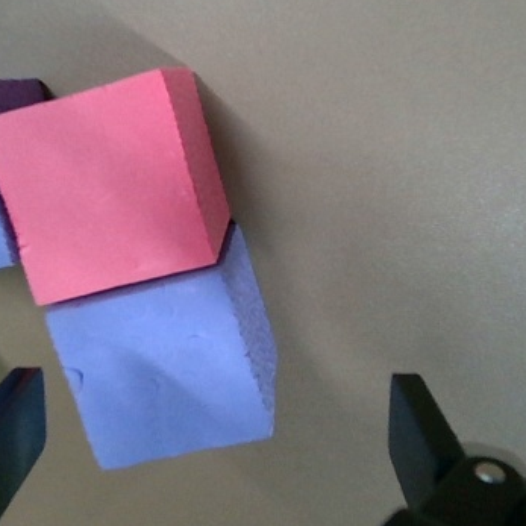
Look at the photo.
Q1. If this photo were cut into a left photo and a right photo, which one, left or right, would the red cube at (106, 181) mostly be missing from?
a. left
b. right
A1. b. right

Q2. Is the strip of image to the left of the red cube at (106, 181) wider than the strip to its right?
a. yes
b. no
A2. b. no

